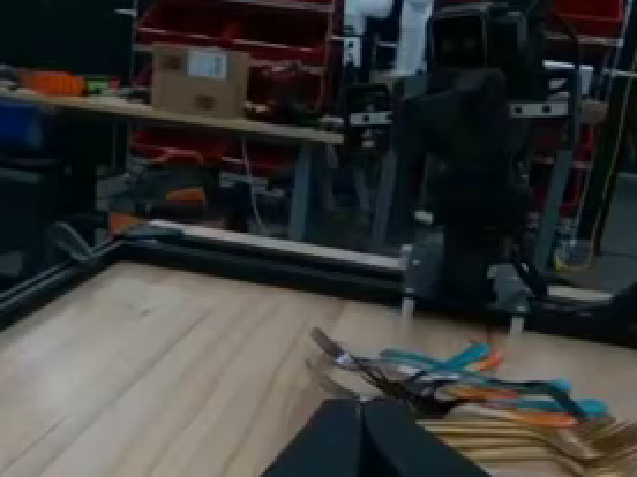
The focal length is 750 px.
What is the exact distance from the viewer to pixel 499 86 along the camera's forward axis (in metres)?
0.557

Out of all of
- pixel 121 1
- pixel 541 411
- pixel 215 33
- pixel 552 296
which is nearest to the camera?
pixel 541 411

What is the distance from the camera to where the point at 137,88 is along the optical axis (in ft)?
10.259

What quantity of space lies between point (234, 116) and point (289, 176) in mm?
601

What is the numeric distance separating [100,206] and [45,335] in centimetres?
279.2

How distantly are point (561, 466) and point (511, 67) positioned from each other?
0.298 metres

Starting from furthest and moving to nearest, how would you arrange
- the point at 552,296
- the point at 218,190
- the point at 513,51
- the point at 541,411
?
the point at 218,190, the point at 552,296, the point at 513,51, the point at 541,411

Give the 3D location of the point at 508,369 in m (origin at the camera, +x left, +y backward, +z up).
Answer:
(-0.163, -0.636, -0.113)

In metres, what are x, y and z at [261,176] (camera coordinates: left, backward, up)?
(0.255, -3.395, 0.272)

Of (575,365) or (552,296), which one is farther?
(552,296)

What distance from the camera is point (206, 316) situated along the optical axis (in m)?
0.675

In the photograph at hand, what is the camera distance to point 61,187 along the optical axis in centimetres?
302.4

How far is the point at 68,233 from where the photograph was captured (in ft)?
2.474

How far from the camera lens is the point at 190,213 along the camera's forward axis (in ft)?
9.698

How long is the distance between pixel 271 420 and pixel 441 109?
0.816 feet

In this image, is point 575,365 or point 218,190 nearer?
point 575,365

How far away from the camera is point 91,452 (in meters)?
0.435

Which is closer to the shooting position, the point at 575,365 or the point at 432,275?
the point at 575,365

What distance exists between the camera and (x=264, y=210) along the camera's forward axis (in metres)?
3.414

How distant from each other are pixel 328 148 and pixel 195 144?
2.006ft

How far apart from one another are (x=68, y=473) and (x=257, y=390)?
0.164 m

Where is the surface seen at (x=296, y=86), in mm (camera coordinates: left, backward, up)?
(89, -3038, 596)

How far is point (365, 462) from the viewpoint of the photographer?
0.085 meters
